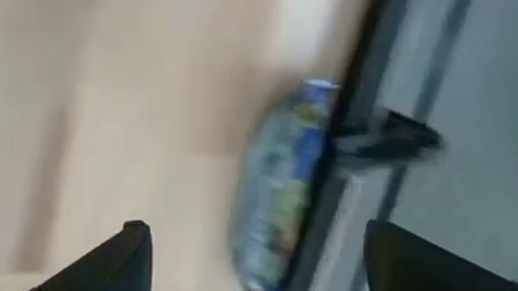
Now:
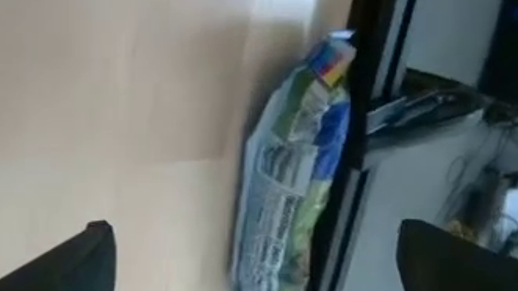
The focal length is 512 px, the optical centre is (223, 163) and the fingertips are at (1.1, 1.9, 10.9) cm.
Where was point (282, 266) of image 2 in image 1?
[267, 239]
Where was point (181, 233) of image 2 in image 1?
[198, 205]
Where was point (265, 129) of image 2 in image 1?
[266, 142]
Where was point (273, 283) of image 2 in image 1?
[259, 251]
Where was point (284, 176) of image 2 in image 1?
[272, 174]
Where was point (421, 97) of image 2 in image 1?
[394, 134]
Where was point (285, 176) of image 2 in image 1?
[273, 174]
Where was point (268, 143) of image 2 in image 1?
[265, 150]
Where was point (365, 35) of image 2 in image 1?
[347, 84]
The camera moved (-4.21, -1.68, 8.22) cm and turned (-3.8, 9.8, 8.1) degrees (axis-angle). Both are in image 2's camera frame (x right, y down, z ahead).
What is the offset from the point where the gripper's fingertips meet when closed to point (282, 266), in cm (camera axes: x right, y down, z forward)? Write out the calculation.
Match in image 1: (267, 239)
Lens distortion: small
With the camera's turn undone = (267, 239) rotated by (3.8, -9.8, -8.1) degrees = (187, 204)
Disparity in x = 187 − 282 = -95 px
Pixels from centre = 187 − 223 = -36 px
Depth = (focal length × move right − pixels from centre × move ahead) ÷ disparity = (512 × (-4.21) − (-36) × 8.22) ÷ (-95) = (-2155.52 − (-295.92)) ÷ (-95) = -1859.6 ÷ (-95) = 19.6 cm
Right of the camera = (x − centre x) × depth ÷ focal length = (282 − 223) × 19.6 ÷ 512 = 2.3 cm
Down from the camera = (y − centre y) × depth ÷ focal length = (266 − 163) × 19.6 ÷ 512 = 3.9 cm
From the fingertips = (right, down, depth) − fingertips = (2.3, 3.9, 19.6) − (1.1, 1.9, 10.9) = (1.2, 2.0, 8.7) cm
Between the fingers? no
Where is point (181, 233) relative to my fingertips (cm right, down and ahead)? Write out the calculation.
Match in image 1: (198, 205)
Lens distortion: small
With the camera's turn undone = (198, 205) rotated by (3.8, -9.8, -8.1) degrees = (113, 181)
Disparity in x = 113 − 181 = -68 px
Pixels from centre = 113 − 223 = -110 px
Depth = (focal length × move right − pixels from centre × move ahead) ÷ disparity = (512 × (-4.21) − (-110) × 8.22) ÷ (-68) = (-2155.52 − (-904.2)) ÷ (-68) = -1251.32 ÷ (-68) = 18.4 cm
Right of the camera = (x − centre x) × depth ÷ focal length = (181 − 223) × 18.4 ÷ 512 = -1.5 cm
Down from the camera = (y − centre y) × depth ÷ focal length = (233 − 163) × 18.4 ÷ 512 = 2.5 cm
From the fingertips = (right, down, depth) − fingertips = (-1.5, 2.5, 18.4) − (1.1, 1.9, 10.9) = (-2.6, 0.6, 7.5) cm
Between the fingers? no
